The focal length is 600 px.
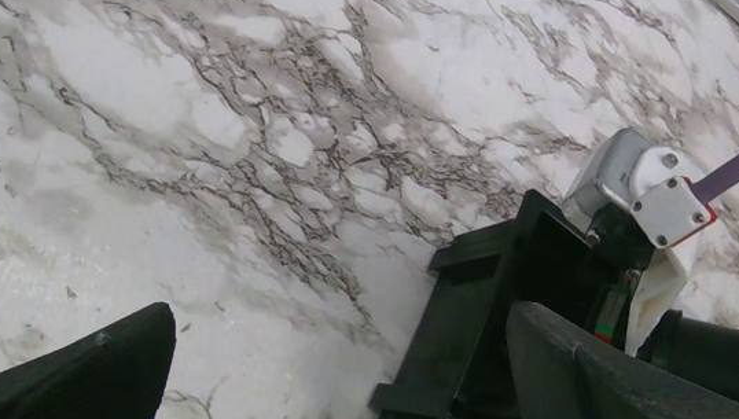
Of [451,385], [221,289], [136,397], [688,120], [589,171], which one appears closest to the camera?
[136,397]

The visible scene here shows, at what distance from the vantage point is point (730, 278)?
0.511 m

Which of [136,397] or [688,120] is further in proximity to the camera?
[688,120]

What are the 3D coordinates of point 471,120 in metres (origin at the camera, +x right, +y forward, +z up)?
(0.070, 0.410, 0.060)

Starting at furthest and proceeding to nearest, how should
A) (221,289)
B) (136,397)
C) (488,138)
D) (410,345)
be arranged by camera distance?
(488,138), (410,345), (221,289), (136,397)

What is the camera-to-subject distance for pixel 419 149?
38.5 cm

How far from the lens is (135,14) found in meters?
0.318

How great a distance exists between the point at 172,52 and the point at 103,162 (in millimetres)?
72

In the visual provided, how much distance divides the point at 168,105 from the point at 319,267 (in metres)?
0.119

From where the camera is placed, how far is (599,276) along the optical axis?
0.972 ft

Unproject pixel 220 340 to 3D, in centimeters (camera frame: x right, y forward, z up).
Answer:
(-7.6, 30.2, -6.7)

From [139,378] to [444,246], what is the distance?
0.273m

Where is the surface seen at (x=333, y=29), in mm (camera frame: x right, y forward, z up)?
(-23, 374, 111)

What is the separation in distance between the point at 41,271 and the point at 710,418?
10.91 inches

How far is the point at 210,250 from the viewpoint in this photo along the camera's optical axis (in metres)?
0.310

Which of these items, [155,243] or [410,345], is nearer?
[155,243]

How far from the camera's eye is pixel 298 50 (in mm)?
359

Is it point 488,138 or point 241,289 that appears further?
point 488,138

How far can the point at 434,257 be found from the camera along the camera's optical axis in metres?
0.369

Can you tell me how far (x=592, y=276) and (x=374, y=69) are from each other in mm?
184

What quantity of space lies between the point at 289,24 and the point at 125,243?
161 millimetres

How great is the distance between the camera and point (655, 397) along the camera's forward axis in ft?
0.274

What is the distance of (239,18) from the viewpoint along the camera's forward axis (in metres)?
0.346
